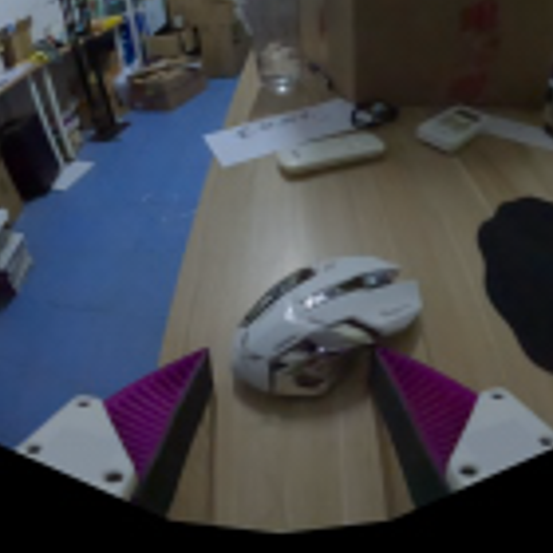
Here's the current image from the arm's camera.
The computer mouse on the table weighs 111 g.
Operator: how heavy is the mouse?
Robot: The mouse weighs 111 g.
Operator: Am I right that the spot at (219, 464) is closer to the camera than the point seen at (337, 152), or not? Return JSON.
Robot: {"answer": true}
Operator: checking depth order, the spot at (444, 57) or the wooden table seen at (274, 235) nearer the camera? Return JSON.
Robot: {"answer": "wooden table seen at (274, 235)"}
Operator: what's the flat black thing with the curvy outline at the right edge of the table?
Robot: It looks like a mouse pad.
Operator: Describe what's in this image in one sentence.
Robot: A gripper with two jaws is reaching toward a computer mouse on a wooden table, with a sheet of paper, a few other items and a cardboard box farther back and a cluttered room to the left.
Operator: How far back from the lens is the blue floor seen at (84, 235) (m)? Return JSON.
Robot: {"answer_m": 1.44}
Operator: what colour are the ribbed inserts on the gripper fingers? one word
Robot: Purple
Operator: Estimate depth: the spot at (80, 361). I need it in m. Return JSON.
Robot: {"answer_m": 1.02}
